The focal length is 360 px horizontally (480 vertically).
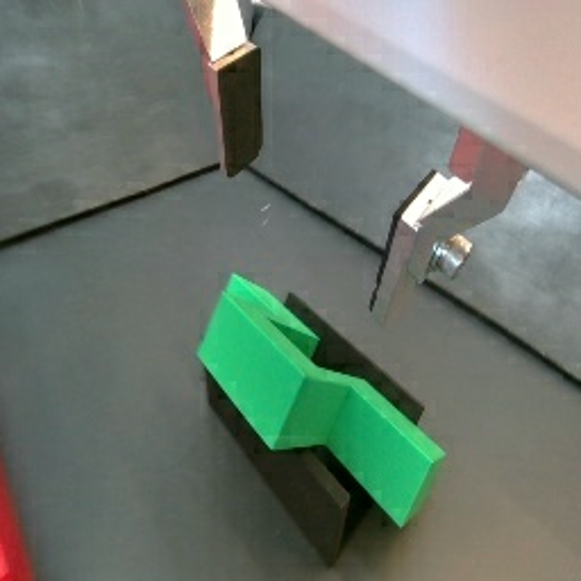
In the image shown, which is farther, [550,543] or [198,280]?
[198,280]

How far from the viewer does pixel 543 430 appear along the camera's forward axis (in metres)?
0.26

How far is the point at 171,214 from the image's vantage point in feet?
1.44

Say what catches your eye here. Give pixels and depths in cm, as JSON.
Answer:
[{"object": "small dark box-like fixture", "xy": [318, 482], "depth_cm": 17.5}]

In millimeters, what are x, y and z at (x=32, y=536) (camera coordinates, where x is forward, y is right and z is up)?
(198, -141, -103)

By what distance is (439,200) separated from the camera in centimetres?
10.1

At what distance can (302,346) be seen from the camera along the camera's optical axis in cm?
25.3

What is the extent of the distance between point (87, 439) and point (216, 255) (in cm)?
19.2

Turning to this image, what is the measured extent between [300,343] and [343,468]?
67mm

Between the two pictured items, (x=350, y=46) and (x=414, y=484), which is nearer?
(x=350, y=46)

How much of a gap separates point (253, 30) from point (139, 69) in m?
0.21

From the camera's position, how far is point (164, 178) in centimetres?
47.8

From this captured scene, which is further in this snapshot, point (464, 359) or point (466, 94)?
point (464, 359)

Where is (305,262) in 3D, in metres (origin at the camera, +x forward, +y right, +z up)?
(0.388, 0.023, 0.025)

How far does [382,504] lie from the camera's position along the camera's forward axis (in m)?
0.18

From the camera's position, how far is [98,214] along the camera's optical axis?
1.413 feet

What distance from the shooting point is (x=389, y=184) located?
409 mm

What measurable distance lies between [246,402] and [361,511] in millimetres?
100
